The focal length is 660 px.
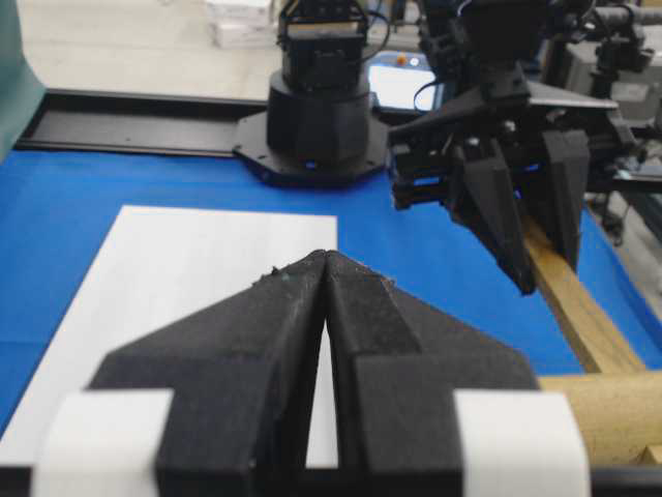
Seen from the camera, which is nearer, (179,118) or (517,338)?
(517,338)

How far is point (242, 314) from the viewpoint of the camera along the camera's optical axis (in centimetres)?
11.1

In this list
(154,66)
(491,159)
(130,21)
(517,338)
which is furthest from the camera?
(130,21)

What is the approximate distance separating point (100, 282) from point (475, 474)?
491 mm

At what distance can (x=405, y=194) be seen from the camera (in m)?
0.412

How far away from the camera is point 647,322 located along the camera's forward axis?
51.3cm

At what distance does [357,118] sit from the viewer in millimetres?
691

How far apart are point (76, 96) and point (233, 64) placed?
8.687 ft

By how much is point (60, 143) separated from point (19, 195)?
11.6 centimetres

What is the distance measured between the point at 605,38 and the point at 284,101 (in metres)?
0.364

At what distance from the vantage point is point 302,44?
0.626m

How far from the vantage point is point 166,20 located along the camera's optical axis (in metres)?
3.986

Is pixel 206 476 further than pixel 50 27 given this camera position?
No

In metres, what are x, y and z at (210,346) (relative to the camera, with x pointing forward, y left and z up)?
(0.094, 0.016, -0.014)

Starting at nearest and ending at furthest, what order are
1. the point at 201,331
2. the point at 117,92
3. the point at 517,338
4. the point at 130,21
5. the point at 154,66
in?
the point at 201,331 < the point at 517,338 < the point at 117,92 < the point at 154,66 < the point at 130,21

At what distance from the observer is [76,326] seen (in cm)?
47.4

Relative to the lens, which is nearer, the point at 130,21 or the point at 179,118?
the point at 179,118

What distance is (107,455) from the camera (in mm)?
69

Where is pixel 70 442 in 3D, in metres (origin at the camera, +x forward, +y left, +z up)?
(0.070, 0.026, -0.021)

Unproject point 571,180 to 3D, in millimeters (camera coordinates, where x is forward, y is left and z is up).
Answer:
(333, -128, 33)

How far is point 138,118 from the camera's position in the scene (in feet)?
2.654

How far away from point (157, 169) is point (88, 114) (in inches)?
7.11

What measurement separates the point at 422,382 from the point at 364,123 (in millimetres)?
646
